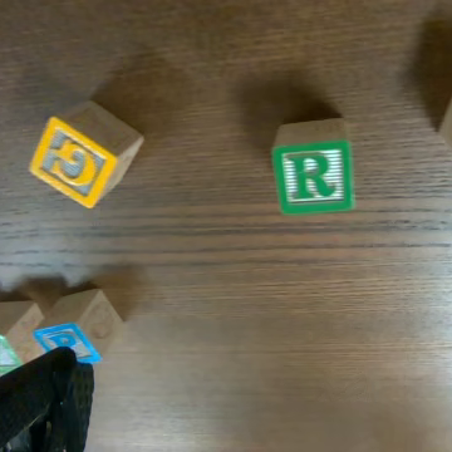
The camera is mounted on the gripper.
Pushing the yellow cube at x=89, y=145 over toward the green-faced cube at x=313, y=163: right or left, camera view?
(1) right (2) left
1
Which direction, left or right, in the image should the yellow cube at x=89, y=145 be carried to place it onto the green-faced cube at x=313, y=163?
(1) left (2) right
2
